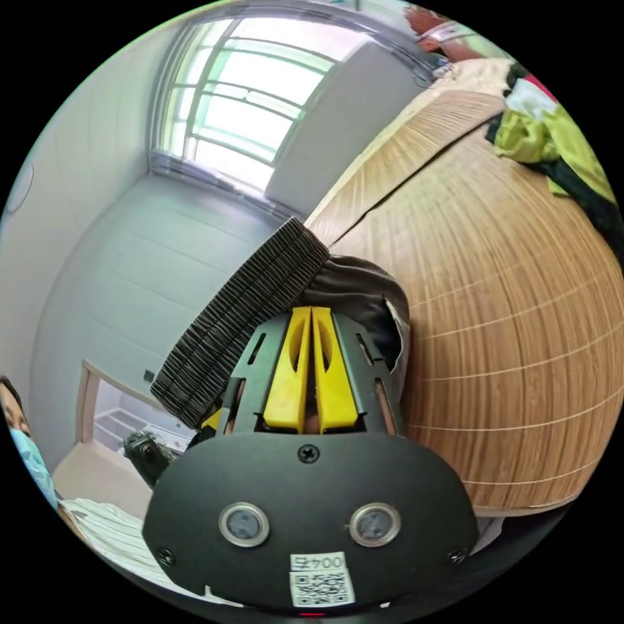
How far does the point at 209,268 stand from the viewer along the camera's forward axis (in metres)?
1.98

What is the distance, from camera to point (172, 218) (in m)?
1.82

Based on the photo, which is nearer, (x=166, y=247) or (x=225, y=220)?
(x=166, y=247)

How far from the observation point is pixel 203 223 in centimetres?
202.9

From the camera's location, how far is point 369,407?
0.06 meters

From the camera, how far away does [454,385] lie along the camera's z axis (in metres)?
0.19

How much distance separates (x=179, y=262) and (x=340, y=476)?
8.229 feet

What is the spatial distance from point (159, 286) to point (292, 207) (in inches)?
81.41

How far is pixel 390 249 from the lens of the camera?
42.0 cm

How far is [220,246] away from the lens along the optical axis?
209.7cm

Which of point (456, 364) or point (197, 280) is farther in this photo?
point (197, 280)

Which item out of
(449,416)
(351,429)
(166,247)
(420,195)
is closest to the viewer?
(351,429)

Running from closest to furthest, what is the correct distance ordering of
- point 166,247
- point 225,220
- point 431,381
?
point 431,381 → point 166,247 → point 225,220

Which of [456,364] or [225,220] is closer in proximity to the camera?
[456,364]

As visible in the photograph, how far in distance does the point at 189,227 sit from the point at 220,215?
1.579ft

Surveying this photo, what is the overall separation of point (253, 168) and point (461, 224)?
9.583 feet

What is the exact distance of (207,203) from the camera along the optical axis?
211.1 cm

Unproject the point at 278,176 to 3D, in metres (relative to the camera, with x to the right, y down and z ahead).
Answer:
(-0.479, -1.900, 1.989)

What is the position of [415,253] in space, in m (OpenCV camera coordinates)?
(0.217, -0.137, 0.340)

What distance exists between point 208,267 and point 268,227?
1.12 meters

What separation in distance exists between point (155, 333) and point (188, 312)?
452 mm

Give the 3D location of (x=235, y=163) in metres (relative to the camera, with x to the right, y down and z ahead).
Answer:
(-1.167, -2.294, 1.975)

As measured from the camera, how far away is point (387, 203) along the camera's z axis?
1.646ft
